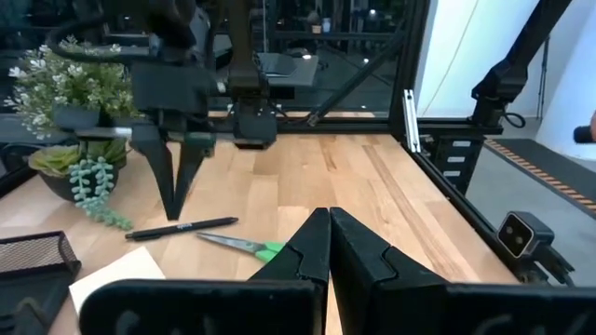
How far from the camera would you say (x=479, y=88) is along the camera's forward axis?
737mm

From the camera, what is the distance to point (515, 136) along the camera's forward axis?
3189 millimetres

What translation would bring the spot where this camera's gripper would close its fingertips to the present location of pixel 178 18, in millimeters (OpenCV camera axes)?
(-111, -144, 136)

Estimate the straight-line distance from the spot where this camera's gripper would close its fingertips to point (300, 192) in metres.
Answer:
0.397

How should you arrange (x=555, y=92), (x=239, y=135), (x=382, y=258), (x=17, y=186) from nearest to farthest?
(x=382, y=258)
(x=239, y=135)
(x=17, y=186)
(x=555, y=92)

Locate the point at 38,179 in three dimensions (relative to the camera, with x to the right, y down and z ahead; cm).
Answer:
(-45.2, 1.5, 51.4)

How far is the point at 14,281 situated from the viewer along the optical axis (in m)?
0.324

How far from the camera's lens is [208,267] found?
352mm

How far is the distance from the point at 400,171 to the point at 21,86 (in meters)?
0.639

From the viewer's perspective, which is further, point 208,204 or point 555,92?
point 555,92

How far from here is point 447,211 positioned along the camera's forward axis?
467 mm

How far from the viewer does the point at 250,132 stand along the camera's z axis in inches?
11.11

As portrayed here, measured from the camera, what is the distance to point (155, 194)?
485mm

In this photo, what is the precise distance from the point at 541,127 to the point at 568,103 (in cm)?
34.7

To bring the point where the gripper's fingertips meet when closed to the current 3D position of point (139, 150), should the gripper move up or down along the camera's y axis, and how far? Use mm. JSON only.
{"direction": "up", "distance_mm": 37}

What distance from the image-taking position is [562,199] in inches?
81.31

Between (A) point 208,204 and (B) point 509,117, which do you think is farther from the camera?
(B) point 509,117

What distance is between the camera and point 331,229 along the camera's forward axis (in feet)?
0.283

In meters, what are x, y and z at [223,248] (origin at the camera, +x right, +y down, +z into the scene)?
(-0.097, 0.099, 0.381)

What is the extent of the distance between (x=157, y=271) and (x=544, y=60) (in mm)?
3847

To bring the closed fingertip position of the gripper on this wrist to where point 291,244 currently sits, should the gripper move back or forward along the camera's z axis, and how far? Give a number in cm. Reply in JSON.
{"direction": "back", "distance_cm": 3.5}

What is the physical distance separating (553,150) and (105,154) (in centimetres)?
356.1

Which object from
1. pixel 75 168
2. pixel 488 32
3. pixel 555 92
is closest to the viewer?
pixel 75 168

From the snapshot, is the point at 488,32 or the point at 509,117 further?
the point at 488,32

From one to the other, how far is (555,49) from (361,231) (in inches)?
150.07

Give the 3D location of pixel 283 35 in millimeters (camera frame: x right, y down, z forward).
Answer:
(-191, -1487, 3318)

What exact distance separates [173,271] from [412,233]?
311 mm
